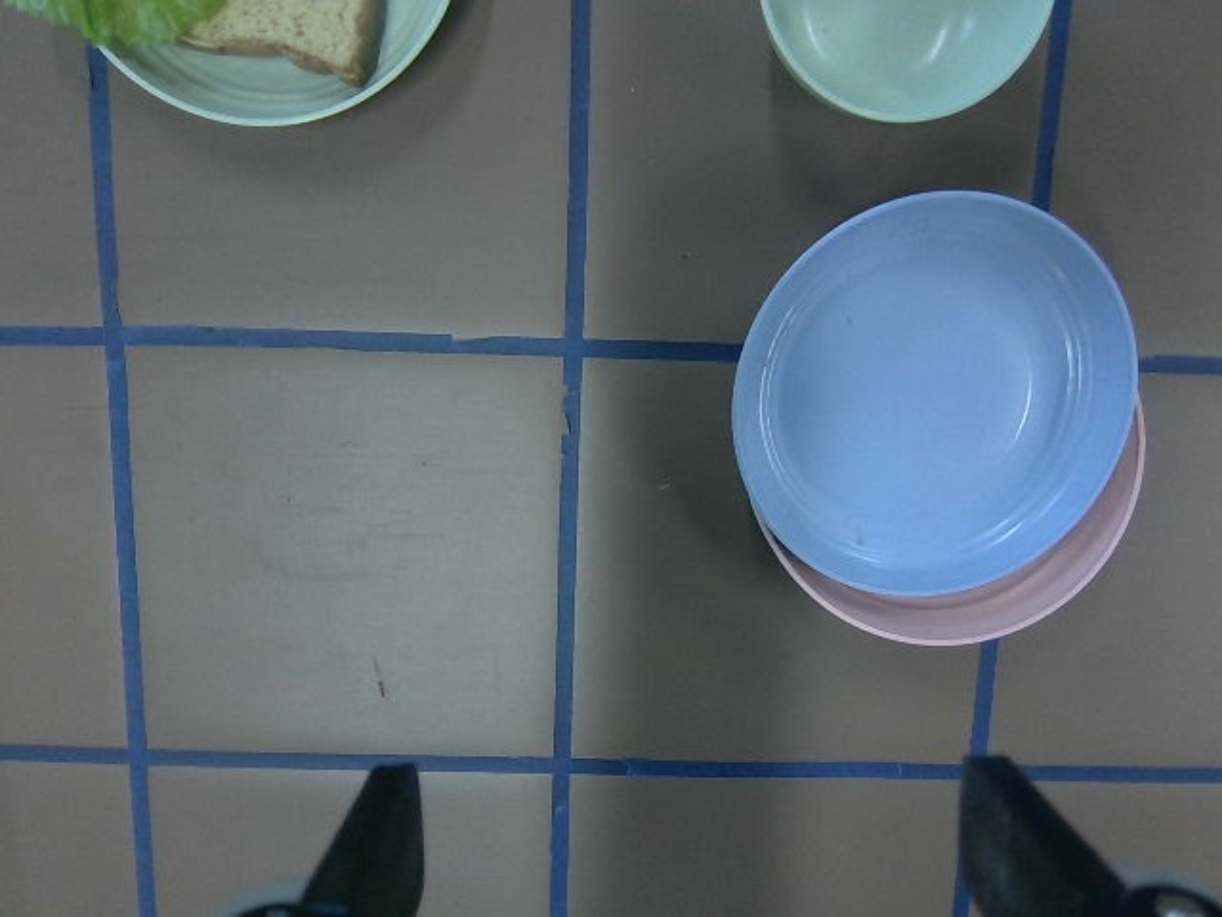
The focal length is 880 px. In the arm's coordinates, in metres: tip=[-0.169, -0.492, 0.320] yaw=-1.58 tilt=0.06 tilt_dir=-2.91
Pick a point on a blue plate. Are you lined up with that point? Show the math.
Blue plate: pixel (936, 383)
Going straight down, the gripper lands at: (630, 468)
Error right in the image ≈ 0.165 m
Error up in the image ≈ 0.046 m
Image right, in the arm's axes = (cos(yaw), sin(yaw)) = (cos(-1.58), sin(-1.58)) = (-0.009, -1.000)
Image up, in the arm's axes = (-sin(yaw), cos(yaw)) = (1.000, -0.009)
Move = error right × image right + error up × image up = 0.165 × (-0.009, -1.000) + 0.046 × (1.000, -0.009) = (0.045, -0.165) m
New position = tip + move = (-0.169, -0.492) + (0.045, -0.165) = (-0.124, -0.657) m
Length of the move = √(0.045² + (-0.165)²) = 0.171 m
Lined up (within 0.02 m)? 0.171 ≥ 0.02, so no
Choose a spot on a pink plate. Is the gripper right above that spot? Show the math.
Pink plate: pixel (974, 616)
Going straight down, the gripper lands at: (630, 468)
Error right in the image ≈ 0.187 m
Error up in the image ≈ -0.080 m
Image right, in the arm's axes = (cos(yaw), sin(yaw)) = (cos(-1.58), sin(-1.58)) = (-0.009, -1.000)
Image up, in the arm's axes = (-sin(yaw), cos(yaw)) = (1.000, -0.009)
Move = error right × image right + error up × image up = 0.187 × (-0.009, -1.000) + (-0.080) × (1.000, -0.009) = (-0.082, -0.186) m
New position = tip + move = (-0.169, -0.492) + (-0.082, -0.186) = (-0.251, -0.678) m
Length of the move = √((-0.082)² + (-0.186)²) = 0.203 m
Lined up (within 0.02 m)? 0.203 ≥ 0.02, so no
